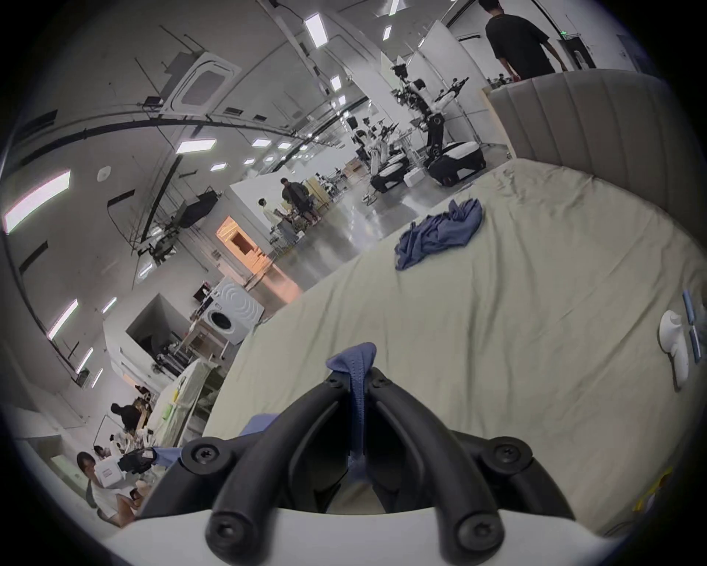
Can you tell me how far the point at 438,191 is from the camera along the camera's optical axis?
2.21 meters

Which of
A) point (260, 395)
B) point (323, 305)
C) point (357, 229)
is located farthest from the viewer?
point (357, 229)

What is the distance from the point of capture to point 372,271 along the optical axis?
83.2cm

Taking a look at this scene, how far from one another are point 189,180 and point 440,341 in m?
8.79

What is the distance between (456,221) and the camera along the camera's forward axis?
2.059 feet

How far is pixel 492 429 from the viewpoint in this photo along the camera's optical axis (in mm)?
221

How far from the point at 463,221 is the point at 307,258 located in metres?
3.50

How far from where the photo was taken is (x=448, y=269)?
0.55m

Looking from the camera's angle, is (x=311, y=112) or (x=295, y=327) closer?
(x=295, y=327)

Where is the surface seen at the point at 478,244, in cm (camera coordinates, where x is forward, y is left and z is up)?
(53.2, -36.0, 11.2)

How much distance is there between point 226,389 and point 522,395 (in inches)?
48.75

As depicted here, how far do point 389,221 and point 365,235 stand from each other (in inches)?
15.00

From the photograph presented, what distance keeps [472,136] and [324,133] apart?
5.75m

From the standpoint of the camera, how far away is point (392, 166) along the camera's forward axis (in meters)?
3.47

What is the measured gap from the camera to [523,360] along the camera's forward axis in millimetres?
260

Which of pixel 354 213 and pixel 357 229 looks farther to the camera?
pixel 354 213

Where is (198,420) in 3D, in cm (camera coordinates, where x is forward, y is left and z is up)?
(213.2, 234.5, -206.2)

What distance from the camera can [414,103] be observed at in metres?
1.70

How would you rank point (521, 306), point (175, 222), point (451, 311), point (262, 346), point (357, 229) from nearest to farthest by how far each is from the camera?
point (521, 306)
point (451, 311)
point (262, 346)
point (357, 229)
point (175, 222)

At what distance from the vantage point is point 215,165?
18.920 feet

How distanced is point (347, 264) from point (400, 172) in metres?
3.19

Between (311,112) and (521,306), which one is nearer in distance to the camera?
(521,306)

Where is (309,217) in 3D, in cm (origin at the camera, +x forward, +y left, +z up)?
(670.8, 148.0, 219.5)
